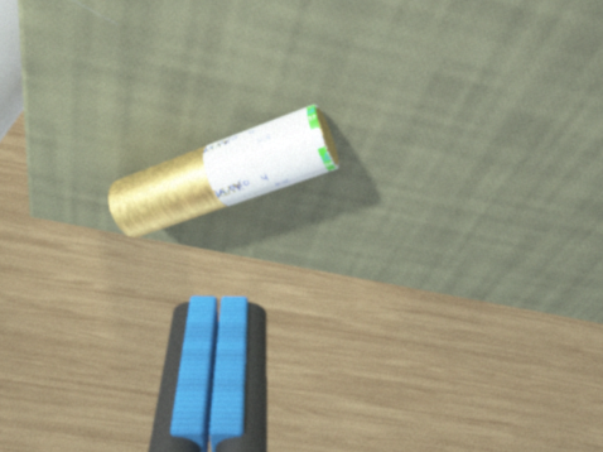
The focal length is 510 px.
To bring the tool in line with point (409, 86), nudge it right.
From the fingertips, the nearer of the battery and point (347, 86) is the battery.
The forward offset of point (114, 18) from the gripper's fingertips along the approach axis is 4.7 cm.
To center on point (114, 18), the arm must translate left.
Along where the gripper points, the separation between its tips and point (409, 86) is 4.7 cm.
